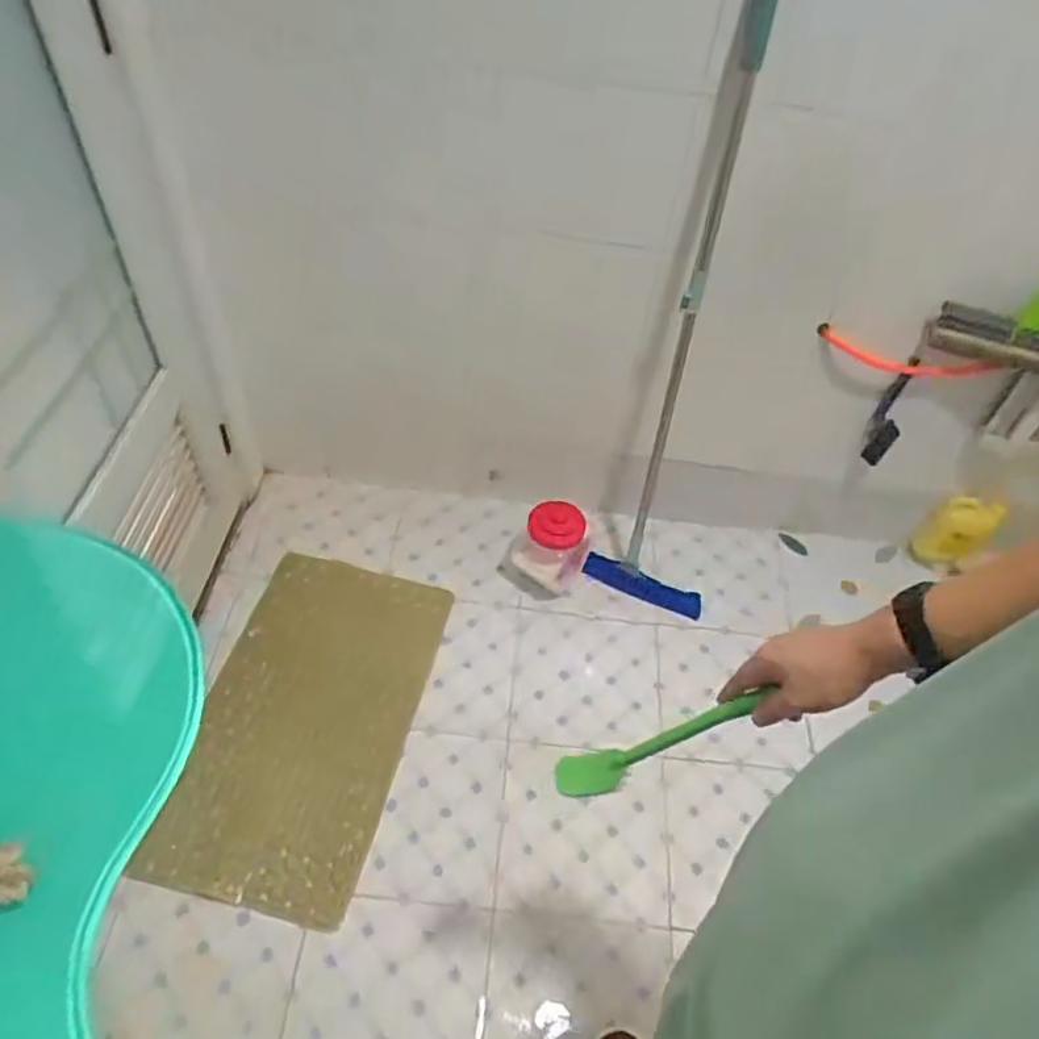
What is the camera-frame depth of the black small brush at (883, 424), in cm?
139.1
